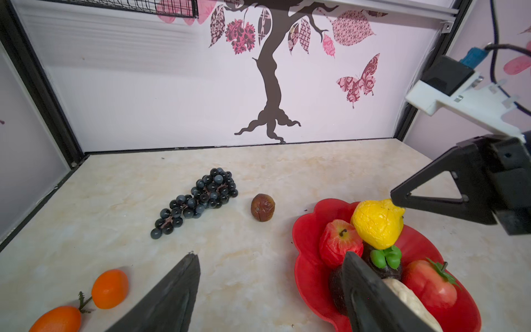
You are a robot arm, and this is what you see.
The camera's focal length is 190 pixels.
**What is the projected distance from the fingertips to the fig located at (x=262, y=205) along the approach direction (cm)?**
22.7 cm

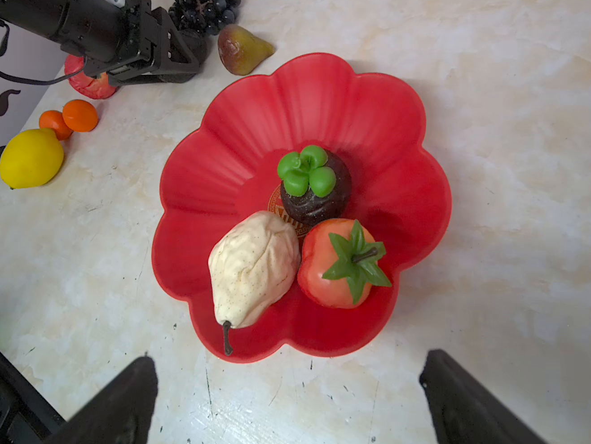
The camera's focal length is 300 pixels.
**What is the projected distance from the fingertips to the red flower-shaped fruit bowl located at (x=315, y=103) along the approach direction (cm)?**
24.8 cm

